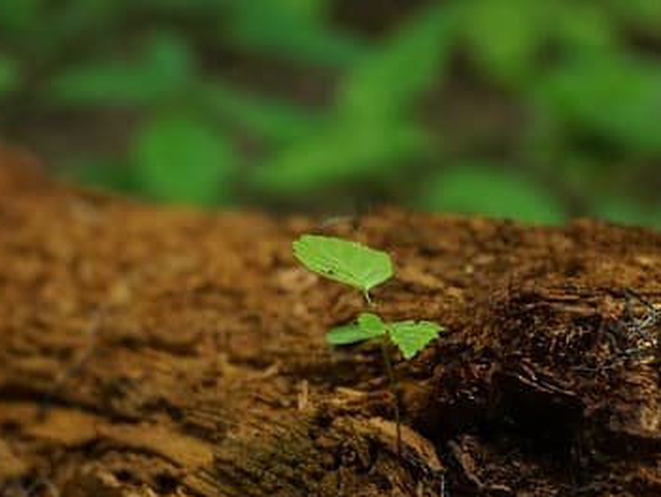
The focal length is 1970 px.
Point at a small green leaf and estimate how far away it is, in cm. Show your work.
Pixel: (344, 261)
Edge pixels: (293, 246), (393, 274)
Span in the image = sqrt((393 - 293)**2 + (274 - 246)**2) = 104 px
Actual span ~ 2.4 cm
Depth = focal length * actual span / span in the image = 1970 * 2.4 / 104 = 45.5 cm
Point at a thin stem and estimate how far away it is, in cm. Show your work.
Pixel: (389, 380)
Edge pixels: (367, 291), (401, 456)
Span in the image = sqrt((401 - 367)**2 + (456 - 291)**2) = 168 px
Actual span ~ 3.9 cm
Depth = focal length * actual span / span in the image = 1970 * 3.9 / 168 = 45.7 cm
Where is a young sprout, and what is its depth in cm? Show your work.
Pixel: (369, 320)
Edge pixels: (327, 237), (401, 454)
Span in the image = sqrt((401 - 327)**2 + (454 - 237)**2) = 229 px
Actual span ~ 5.3 cm
Depth = focal length * actual span / span in the image = 1970 * 5.3 / 229 = 45.6 cm
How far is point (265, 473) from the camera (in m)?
0.48
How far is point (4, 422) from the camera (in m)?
0.56
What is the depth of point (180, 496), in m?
0.49
